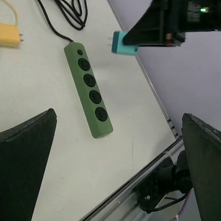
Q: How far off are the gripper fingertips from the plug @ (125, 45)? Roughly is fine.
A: 28 cm.
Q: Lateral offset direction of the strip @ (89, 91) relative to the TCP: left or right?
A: Left.
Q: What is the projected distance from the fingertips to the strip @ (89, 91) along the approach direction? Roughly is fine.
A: 26 cm.
